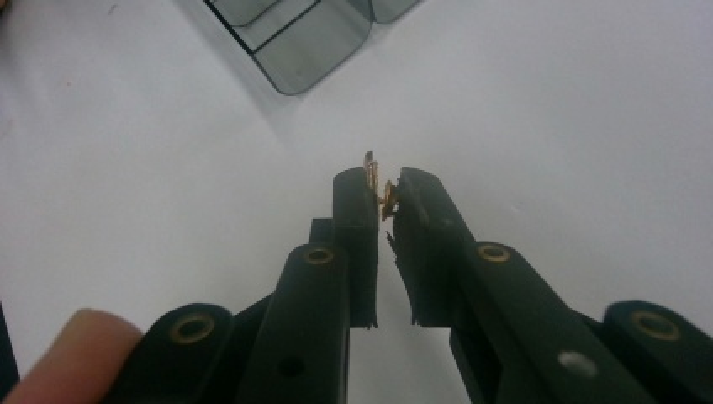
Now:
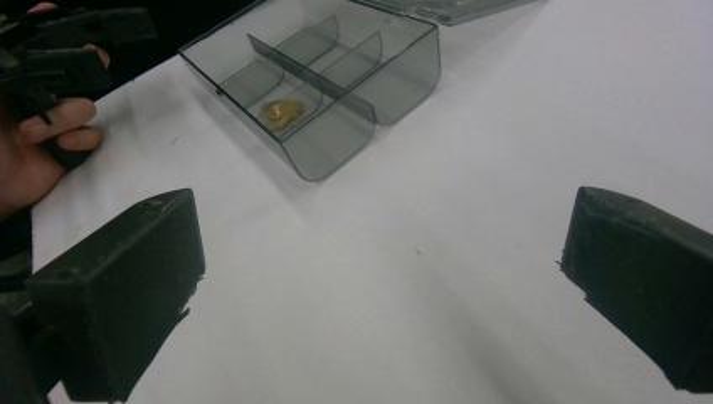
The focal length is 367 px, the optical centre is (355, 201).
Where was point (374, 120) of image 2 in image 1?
[371, 16]
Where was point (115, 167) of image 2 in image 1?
[39, 42]
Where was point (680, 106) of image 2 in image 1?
out of view
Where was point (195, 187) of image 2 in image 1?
[148, 84]
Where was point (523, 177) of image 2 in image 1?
[543, 115]
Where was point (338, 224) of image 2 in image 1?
[323, 152]
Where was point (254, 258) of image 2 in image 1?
[227, 185]
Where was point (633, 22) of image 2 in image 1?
out of view
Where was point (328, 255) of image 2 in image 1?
[311, 189]
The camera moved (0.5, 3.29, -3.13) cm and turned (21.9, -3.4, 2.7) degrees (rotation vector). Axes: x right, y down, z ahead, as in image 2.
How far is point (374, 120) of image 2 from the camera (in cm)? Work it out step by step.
Same point in image 1: (371, 16)
Lens distortion: small
Corrected for the turn = (371, 16) rotated by (-21.9, 3.4, -2.7) degrees = (386, 169)
Shift in y = 169 − 120 = 49 px
Pixels from centre = 169 − 201 = -32 px
Depth = (focal length × move down − pixels from centre × move ahead) ÷ shift = (367 × 3.29 − (-32) × (-3.13)) ÷ 49 = (1207.43 − 100.16) ÷ 49 = 1107.27 ÷ 49 = 22.6 cm
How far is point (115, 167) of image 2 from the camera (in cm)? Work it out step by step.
Same point in image 1: (39, 42)
Lens distortion: small
Corrected for the turn = (39, 42) rotated by (-21.9, 3.4, -2.7) degrees = (93, 207)
Shift in y = 207 − 167 = 40 px
Pixels from centre = 207 − 201 = 6 px
Depth = (focal length × move down − pixels from centre × move ahead) ÷ shift = (367 × 3.29 − 6 × (-3.13)) ÷ 40 = (1207.43 − (-18.78)) ÷ 40 = 1226.21 ÷ 40 = 30.7 cm
